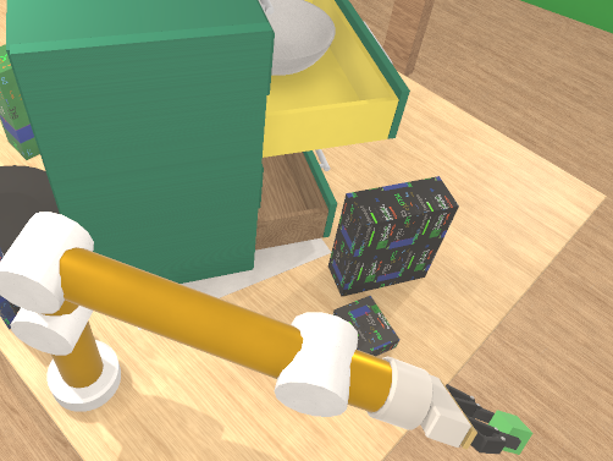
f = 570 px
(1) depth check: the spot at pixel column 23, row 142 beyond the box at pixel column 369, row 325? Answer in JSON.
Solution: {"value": true}
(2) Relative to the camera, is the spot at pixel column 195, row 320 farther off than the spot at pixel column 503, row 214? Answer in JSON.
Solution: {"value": false}
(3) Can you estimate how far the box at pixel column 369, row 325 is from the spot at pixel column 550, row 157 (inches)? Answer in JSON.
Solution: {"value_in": 80.7}
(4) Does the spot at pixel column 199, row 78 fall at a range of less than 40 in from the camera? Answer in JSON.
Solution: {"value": true}
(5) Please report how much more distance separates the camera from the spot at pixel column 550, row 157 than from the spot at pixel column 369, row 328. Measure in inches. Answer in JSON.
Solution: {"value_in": 68.1}
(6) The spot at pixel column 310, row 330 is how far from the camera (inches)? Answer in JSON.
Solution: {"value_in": 22.3}
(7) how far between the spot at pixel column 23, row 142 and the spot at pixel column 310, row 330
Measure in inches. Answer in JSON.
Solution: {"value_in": 28.5}
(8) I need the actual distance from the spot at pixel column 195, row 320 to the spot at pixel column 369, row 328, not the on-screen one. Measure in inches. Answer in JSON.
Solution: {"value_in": 15.1}
